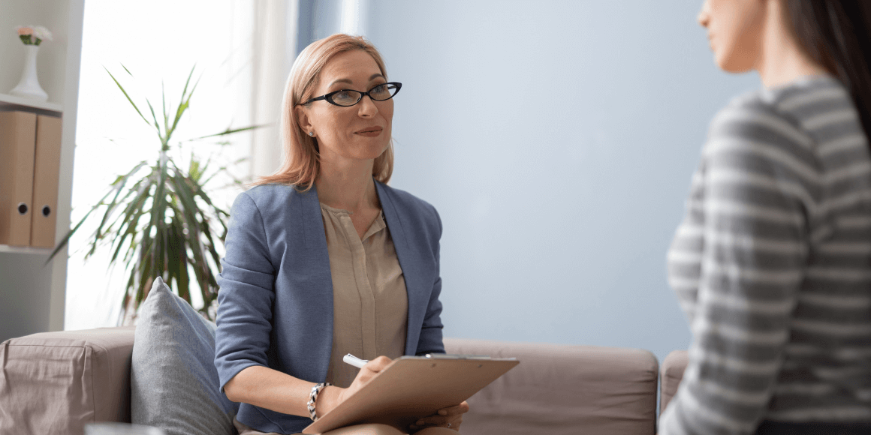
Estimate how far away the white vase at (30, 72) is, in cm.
218.4
